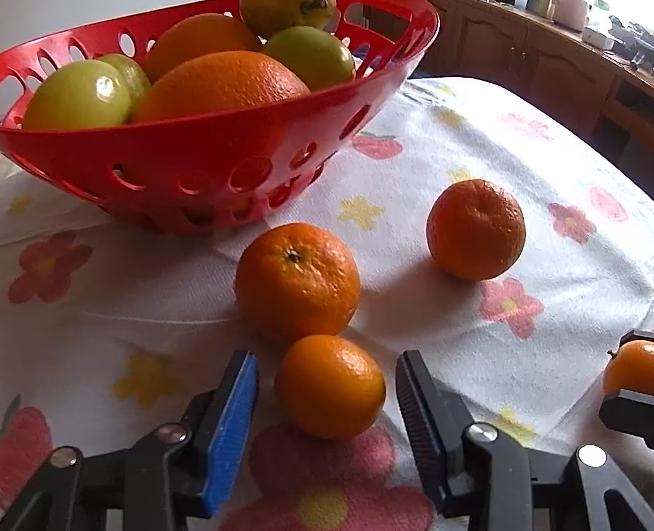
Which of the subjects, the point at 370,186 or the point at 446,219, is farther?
the point at 370,186

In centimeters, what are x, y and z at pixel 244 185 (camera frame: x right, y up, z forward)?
(-3.0, 2.9, 13.3)

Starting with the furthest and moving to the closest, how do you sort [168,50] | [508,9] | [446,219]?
[508,9], [168,50], [446,219]

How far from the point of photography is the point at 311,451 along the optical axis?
116 millimetres

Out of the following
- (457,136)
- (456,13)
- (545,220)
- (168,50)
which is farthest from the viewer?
(456,13)

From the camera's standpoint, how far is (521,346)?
146 mm

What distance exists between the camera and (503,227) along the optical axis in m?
0.143

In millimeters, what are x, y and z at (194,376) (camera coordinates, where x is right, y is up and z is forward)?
(-50, -41, 132)

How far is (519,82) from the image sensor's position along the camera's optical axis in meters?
1.176

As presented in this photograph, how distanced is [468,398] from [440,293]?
0.050 metres

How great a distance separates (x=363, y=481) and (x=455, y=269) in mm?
94

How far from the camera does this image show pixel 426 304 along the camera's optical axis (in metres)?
0.159

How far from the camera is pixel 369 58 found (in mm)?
201

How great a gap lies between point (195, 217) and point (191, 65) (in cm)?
6.7

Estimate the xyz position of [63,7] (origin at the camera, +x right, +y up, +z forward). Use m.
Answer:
(-1.242, 1.209, 1.134)

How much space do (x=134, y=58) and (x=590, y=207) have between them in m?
0.343

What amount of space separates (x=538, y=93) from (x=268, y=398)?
142.8 centimetres

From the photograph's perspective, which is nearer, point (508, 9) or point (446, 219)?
point (446, 219)

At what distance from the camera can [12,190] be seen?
204mm

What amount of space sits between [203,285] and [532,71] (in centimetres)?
142.4

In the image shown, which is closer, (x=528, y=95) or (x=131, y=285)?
(x=131, y=285)

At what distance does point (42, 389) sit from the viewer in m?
0.118

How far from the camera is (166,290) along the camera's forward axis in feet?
0.516
